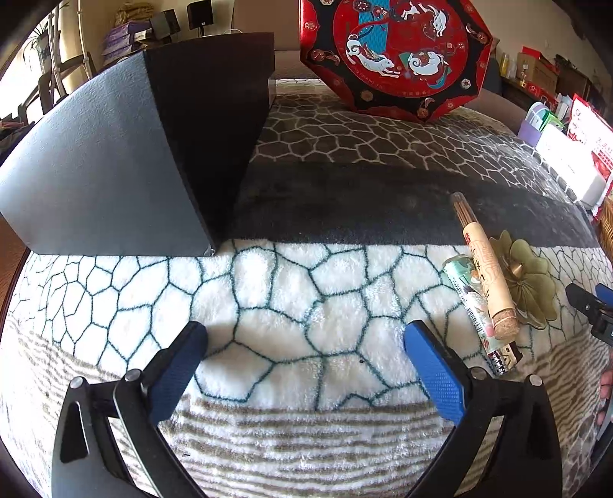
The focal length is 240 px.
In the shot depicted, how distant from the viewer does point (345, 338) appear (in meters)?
0.109

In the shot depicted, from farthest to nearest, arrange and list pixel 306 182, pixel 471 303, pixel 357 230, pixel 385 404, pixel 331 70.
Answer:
1. pixel 331 70
2. pixel 306 182
3. pixel 357 230
4. pixel 471 303
5. pixel 385 404

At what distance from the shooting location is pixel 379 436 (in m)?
0.079

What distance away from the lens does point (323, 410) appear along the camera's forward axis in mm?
88

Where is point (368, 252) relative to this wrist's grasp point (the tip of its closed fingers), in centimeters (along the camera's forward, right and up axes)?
(0.9, 3.8, 3.7)

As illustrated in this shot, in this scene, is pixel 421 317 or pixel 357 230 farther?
pixel 357 230

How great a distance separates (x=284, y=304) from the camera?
12.0 centimetres

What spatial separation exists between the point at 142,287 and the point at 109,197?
0.060 m

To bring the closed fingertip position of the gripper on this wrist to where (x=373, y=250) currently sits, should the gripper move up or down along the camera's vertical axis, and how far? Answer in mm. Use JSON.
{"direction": "up", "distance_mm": 39}

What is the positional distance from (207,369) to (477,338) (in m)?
0.146

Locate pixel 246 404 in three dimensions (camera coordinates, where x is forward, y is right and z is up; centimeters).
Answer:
(8.9, -2.7, -6.6)

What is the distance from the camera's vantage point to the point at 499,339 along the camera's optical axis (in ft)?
0.283

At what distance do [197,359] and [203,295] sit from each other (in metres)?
0.039

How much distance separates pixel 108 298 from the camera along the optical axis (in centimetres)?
11.7

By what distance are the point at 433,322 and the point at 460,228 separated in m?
0.087

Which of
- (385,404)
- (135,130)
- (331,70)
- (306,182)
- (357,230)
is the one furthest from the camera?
(331,70)

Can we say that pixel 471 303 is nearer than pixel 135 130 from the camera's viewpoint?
No

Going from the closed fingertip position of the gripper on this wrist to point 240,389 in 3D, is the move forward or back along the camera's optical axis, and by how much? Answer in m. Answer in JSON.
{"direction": "back", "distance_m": 0.037}

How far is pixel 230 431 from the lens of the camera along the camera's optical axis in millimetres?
81

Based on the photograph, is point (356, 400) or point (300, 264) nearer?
point (356, 400)

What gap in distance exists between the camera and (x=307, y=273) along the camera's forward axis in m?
0.131

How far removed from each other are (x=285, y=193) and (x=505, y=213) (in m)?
0.212

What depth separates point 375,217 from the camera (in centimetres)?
15.7

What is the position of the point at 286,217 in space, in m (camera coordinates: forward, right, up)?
(0.157, -0.013, 0.027)

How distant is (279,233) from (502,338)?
0.473ft

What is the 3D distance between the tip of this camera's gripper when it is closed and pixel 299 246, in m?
0.043

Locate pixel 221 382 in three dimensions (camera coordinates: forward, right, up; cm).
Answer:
(9.5, -3.9, -5.9)
